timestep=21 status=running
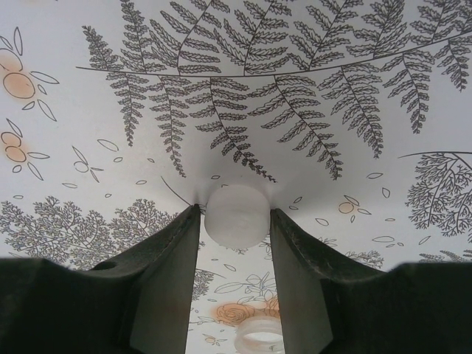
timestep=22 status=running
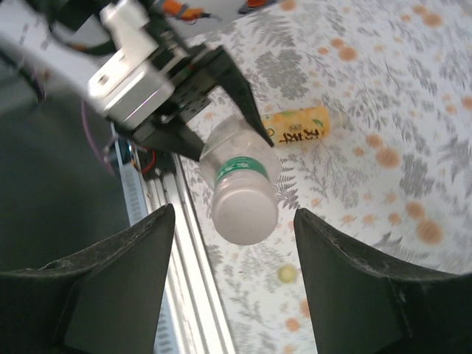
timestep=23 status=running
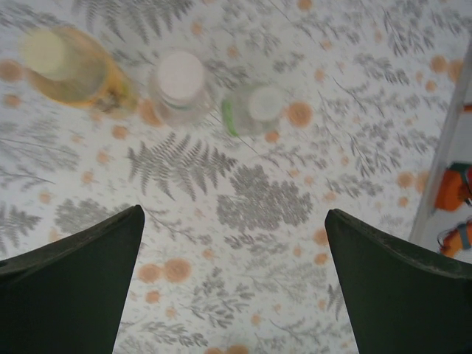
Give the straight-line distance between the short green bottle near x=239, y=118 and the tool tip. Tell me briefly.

About 7.1 inches straight-line.

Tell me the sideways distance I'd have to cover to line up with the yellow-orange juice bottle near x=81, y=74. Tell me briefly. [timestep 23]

Approximately 4.5 inches left.

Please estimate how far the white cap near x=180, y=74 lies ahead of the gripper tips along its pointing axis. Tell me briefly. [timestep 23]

Around 4.6 inches forward.

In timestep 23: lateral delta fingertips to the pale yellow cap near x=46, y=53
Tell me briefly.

Maybe 5.0 inches left.

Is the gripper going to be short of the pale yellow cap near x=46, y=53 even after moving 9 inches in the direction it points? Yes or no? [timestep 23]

No

